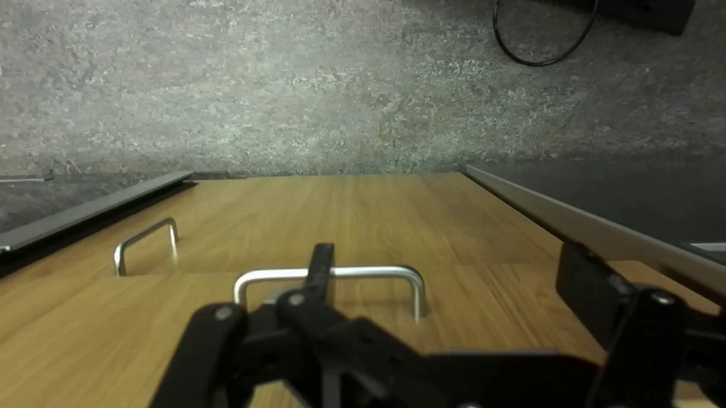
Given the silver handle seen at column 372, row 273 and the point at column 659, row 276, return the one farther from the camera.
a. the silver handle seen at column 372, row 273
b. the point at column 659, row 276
b
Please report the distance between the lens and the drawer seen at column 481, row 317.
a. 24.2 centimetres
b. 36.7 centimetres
a
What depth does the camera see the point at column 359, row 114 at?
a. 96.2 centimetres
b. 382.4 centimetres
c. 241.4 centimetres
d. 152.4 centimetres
a
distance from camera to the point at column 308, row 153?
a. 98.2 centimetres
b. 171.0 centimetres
a
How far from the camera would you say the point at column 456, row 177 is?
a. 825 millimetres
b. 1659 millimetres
a
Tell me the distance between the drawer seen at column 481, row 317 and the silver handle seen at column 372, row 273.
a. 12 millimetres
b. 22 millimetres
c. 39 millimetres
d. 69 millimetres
d
